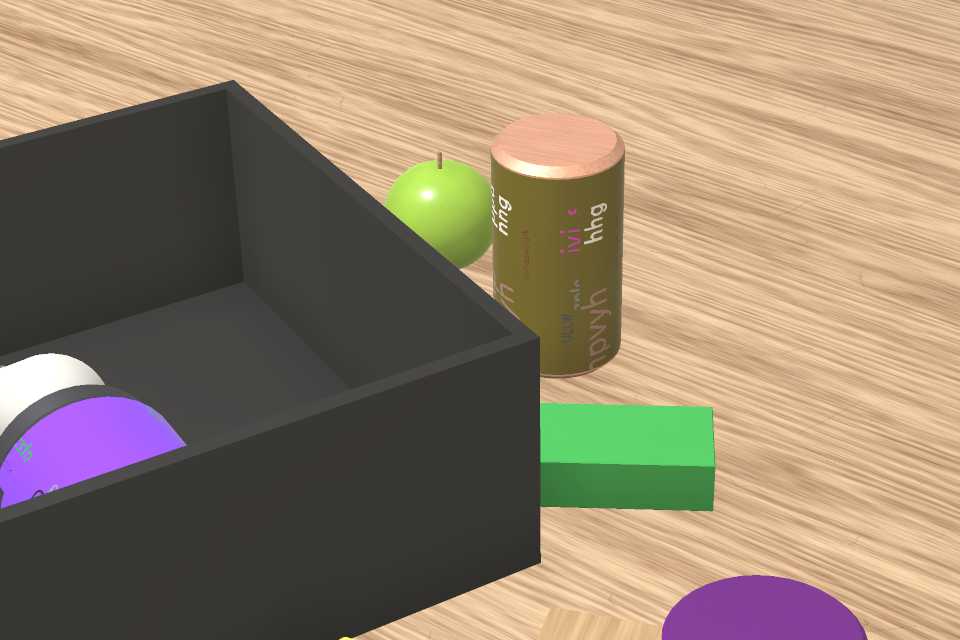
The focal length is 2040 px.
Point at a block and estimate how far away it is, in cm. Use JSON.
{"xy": [627, 456], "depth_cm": 93.8}
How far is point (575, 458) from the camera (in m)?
0.937
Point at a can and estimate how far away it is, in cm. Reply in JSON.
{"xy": [560, 236], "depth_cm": 99.3}
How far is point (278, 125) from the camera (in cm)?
102.5
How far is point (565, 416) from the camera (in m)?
0.966
